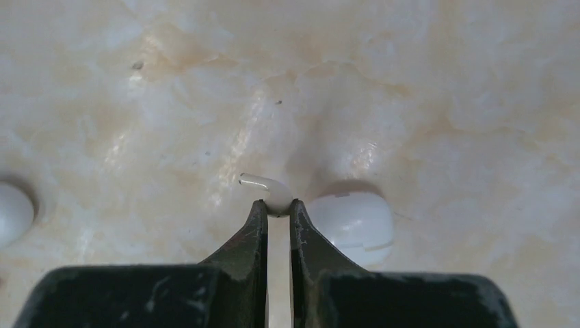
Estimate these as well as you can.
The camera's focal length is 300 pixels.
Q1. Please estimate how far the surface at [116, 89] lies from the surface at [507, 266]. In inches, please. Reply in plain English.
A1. The actual distance between the surface at [116, 89] and the surface at [507, 266] is close to 10.8 in.

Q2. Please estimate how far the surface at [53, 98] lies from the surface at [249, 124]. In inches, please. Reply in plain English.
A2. The actual distance between the surface at [53, 98] and the surface at [249, 124] is close to 5.0 in.

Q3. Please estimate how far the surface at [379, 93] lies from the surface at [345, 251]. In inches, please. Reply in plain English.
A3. The actual distance between the surface at [379, 93] and the surface at [345, 251] is close to 3.7 in.

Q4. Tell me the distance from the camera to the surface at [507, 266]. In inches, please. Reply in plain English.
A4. Judging by eye, the surface at [507, 266] is 7.6 in from the camera.

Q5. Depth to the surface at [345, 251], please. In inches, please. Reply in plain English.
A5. The distance between the lens and the surface at [345, 251] is 6.7 in.

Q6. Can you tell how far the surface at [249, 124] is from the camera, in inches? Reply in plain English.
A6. The surface at [249, 124] appears at a camera distance of 7.1 in.

